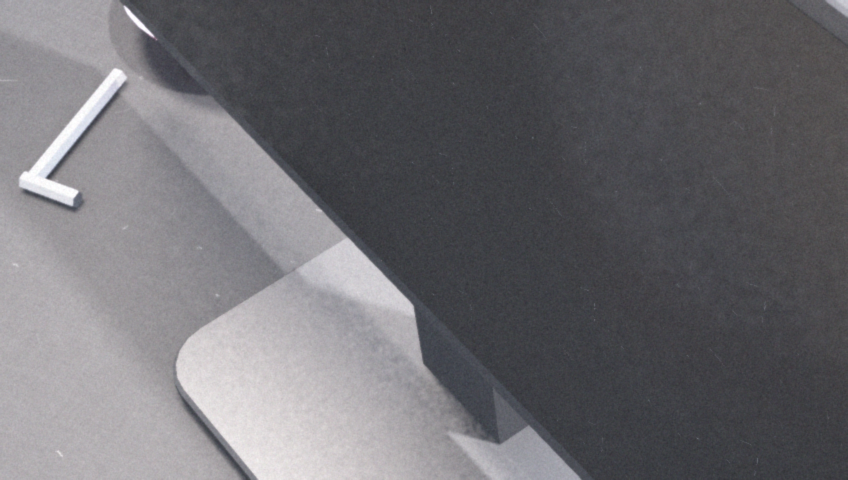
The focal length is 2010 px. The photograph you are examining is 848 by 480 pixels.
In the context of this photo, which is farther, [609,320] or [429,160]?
[429,160]

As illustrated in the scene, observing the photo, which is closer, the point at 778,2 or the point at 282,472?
the point at 778,2

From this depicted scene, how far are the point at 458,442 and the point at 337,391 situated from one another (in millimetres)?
60

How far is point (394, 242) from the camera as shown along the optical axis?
30.92 inches

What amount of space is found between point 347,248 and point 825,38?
19.23 inches

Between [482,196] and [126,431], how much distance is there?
26.8 centimetres

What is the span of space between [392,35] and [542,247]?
87mm

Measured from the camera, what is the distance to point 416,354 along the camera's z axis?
0.877 metres

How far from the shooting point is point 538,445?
0.841m

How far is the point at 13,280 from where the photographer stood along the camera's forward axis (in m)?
0.941

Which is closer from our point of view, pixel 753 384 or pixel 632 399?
pixel 753 384

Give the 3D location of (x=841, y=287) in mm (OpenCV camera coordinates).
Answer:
(105, 12, 504)

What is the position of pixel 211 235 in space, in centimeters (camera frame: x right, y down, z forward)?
(-10.0, -0.2, 94.6)

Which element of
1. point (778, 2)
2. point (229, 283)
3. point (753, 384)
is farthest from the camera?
point (229, 283)

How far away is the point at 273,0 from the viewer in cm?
75.4

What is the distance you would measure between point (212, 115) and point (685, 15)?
0.526 m

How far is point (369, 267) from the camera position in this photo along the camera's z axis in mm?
911

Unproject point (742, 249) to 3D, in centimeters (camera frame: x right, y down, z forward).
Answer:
(8.5, 0.3, 53.9)

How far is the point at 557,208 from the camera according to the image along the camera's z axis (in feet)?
2.069

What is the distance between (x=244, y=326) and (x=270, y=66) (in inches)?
5.76

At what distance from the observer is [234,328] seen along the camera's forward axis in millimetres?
897

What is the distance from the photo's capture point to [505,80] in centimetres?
61.2

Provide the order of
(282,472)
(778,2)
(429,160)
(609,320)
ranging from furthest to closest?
(282,472) > (429,160) > (609,320) > (778,2)
